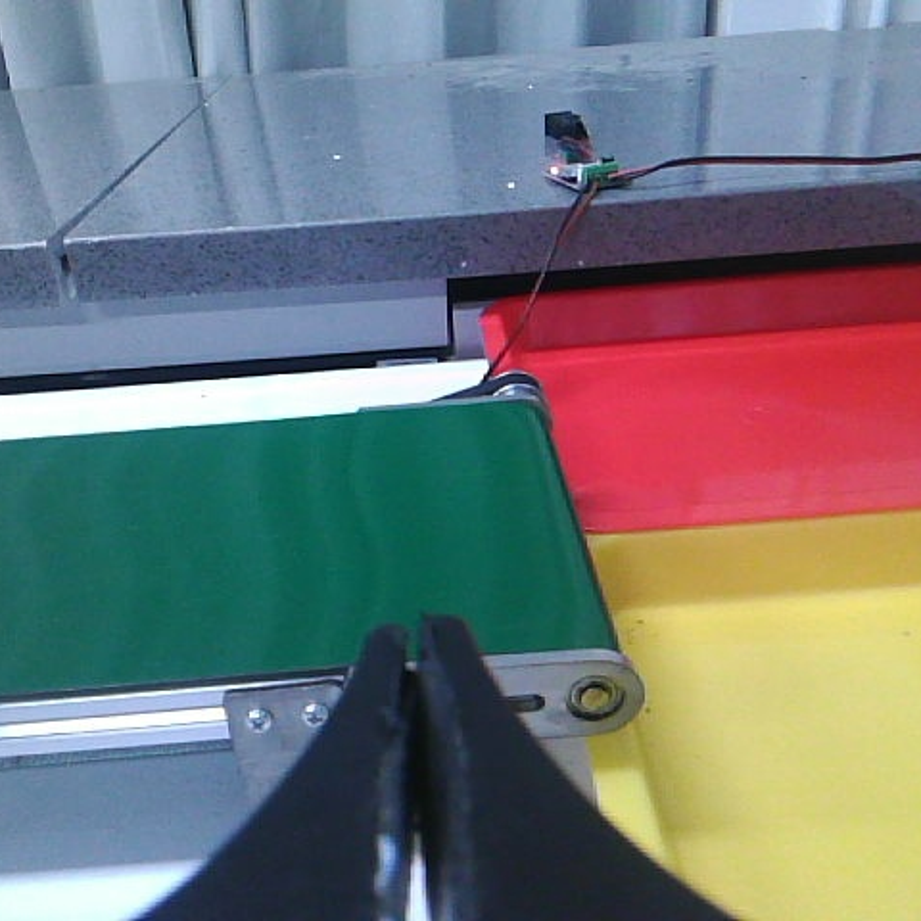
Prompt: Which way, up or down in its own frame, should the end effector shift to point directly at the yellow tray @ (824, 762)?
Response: Down

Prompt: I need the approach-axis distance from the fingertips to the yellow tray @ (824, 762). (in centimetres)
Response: 15.1 cm

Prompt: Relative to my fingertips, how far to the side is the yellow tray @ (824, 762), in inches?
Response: Right: 5.0 in

